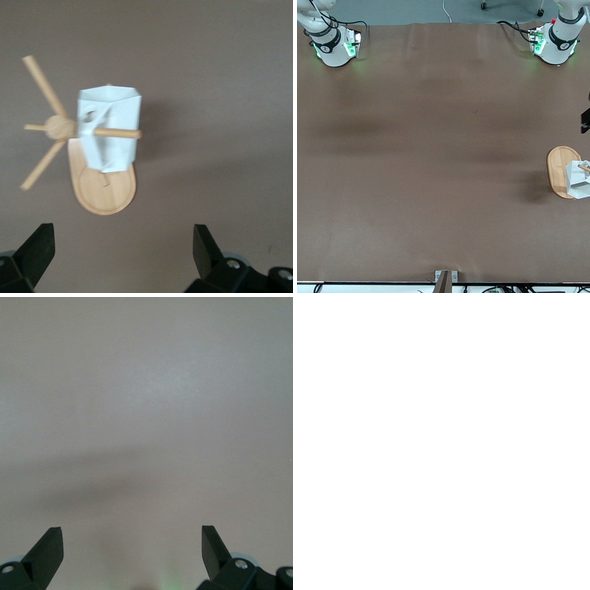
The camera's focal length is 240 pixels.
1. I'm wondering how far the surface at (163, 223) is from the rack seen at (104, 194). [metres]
0.153 meters
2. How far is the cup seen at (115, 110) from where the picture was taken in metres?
0.269 meters
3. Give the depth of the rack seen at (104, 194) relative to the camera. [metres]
0.526 meters
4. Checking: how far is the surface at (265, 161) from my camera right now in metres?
0.562 meters
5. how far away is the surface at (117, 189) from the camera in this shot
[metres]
0.527 meters
